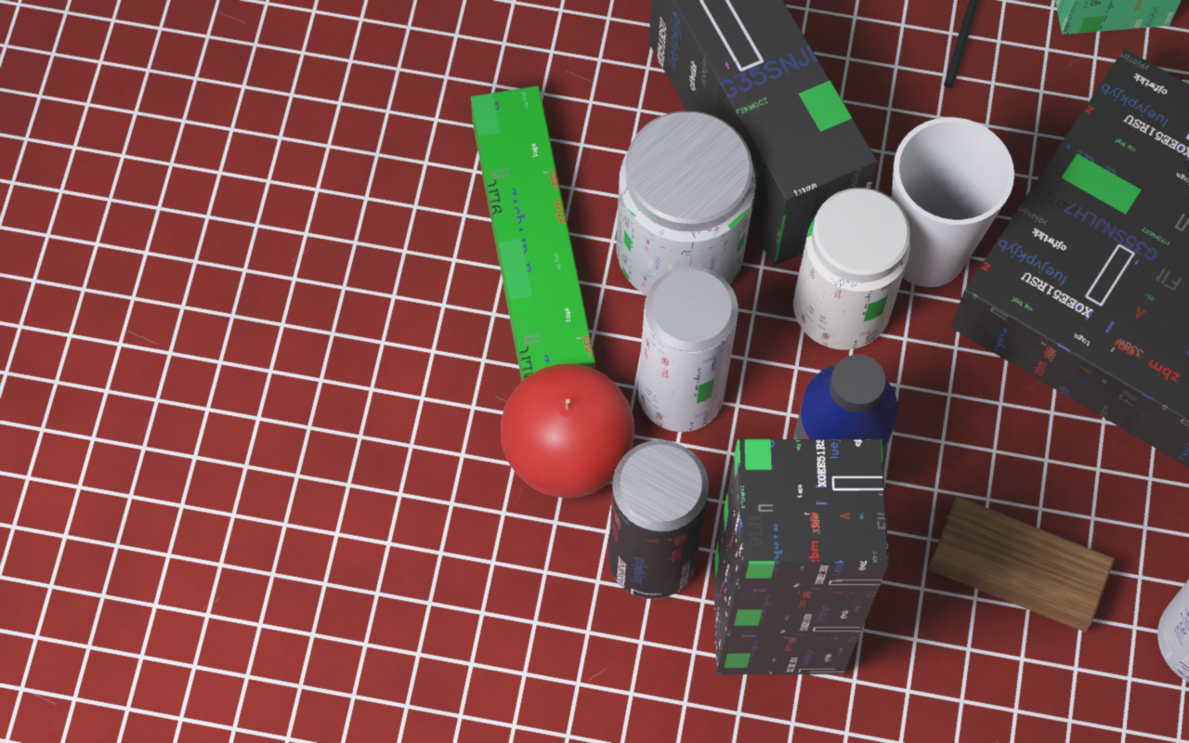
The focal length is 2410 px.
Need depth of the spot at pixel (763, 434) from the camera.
4.9 ft
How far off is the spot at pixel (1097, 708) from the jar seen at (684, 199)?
1.3 ft
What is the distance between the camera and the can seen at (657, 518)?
4.3 ft
